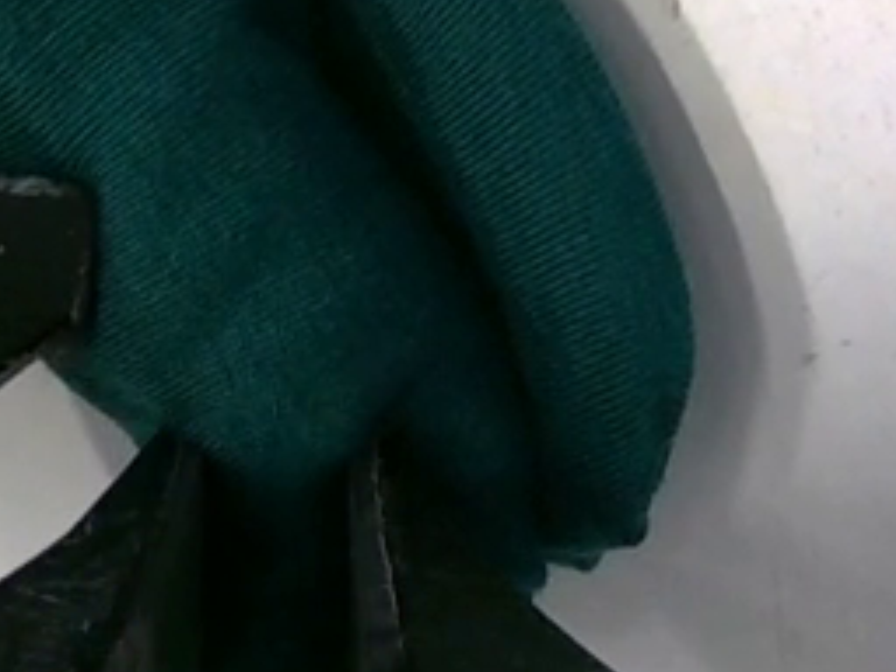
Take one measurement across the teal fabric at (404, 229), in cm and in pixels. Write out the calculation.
True size ≈ 5.9 cm
Edge pixels: (85, 391), (622, 119)
Apparent size = √((622 - 85)² + (391 - 119)²) = 602 px
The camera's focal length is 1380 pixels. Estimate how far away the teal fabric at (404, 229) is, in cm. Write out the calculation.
Depth = focal length × true size / apparent size = 1380 × 5.9 / 602 = 13.5 cm
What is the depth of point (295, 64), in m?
0.133
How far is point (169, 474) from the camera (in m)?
0.120
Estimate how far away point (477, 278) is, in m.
0.135
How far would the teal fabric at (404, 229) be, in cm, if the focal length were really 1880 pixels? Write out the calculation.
Depth = focal length × true size / apparent size = 1880 × 5.9 / 602 = 18.4 cm
